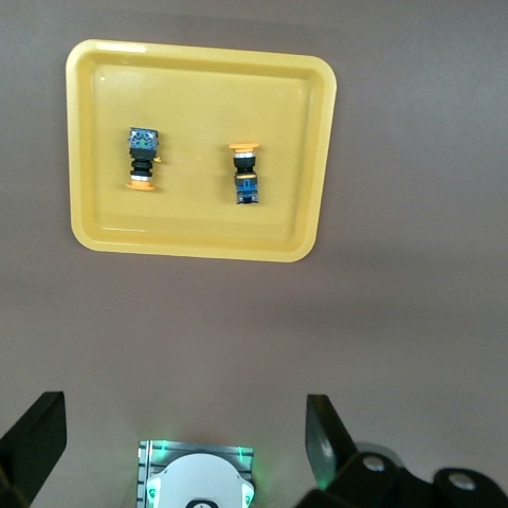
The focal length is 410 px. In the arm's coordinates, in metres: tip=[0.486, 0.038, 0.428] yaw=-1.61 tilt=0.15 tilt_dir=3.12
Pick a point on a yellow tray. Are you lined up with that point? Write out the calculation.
Yellow tray: at (194, 228)
Spot straight below the gripper: (205, 216)
Gap right in the picture ≈ -0.016 m
Gap up in the picture ≈ -0.017 m
Picture right, in the arm's axes = (cos(yaw), sin(yaw)) = (cos(-1.61), sin(-1.61)) = (-0.039, -0.999)
Picture up, in the arm's axes = (-sin(yaw), cos(yaw)) = (0.999, -0.039)
Move = gap right × picture right + gap up × picture up = -0.016 × (-0.039, -0.999) + (-0.017) × (0.999, -0.039) = (-0.016, 0.017) m
New position = tip + move = (0.486, 0.038) + (-0.016, 0.017) = (0.470, 0.055) m
Distance to move = √((-0.016)² + 0.017²) = 0.023 m
Lined up (within 0.02 m)? 0.023 ≥ 0.02, so no
